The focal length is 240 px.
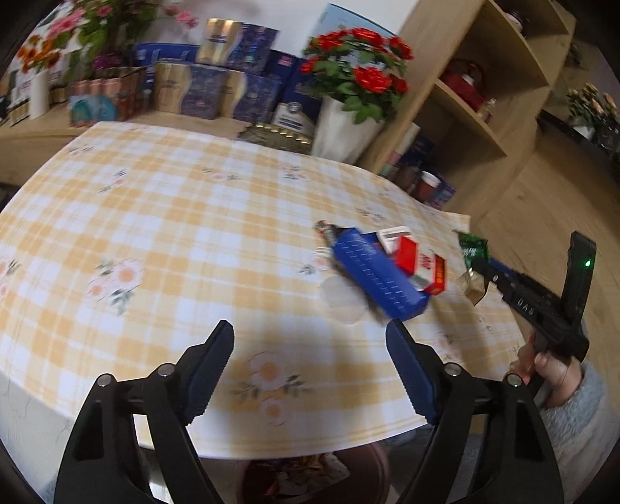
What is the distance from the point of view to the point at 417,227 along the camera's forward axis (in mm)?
544

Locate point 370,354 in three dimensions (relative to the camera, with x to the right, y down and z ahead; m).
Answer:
(0.071, 0.111, 0.253)

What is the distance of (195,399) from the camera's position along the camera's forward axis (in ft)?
0.216

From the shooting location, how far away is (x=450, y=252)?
21.77 inches

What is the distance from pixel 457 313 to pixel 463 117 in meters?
0.647

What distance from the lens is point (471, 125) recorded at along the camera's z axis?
59.8 cm

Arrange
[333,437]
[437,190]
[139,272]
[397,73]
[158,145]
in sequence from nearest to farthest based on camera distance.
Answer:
[333,437] → [139,272] → [158,145] → [397,73] → [437,190]

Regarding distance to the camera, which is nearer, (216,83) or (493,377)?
(493,377)

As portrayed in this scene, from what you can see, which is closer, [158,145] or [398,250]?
[398,250]

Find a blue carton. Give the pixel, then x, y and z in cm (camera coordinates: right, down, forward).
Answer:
[377, 277], at (7.6, 2.2, 25.4)

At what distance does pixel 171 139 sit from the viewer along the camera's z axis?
385 millimetres

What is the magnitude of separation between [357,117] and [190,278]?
1.468 feet

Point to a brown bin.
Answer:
(310, 477)

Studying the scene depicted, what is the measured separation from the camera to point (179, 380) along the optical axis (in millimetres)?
66

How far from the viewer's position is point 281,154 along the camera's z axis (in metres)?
0.504

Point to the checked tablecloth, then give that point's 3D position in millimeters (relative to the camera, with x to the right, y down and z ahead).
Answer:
(193, 240), at (-136, -21, 259)

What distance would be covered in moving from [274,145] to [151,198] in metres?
0.415

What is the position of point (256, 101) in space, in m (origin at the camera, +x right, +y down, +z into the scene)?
(-0.160, -0.484, 0.612)

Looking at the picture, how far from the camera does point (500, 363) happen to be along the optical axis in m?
0.343

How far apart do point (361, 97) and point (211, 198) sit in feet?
1.289
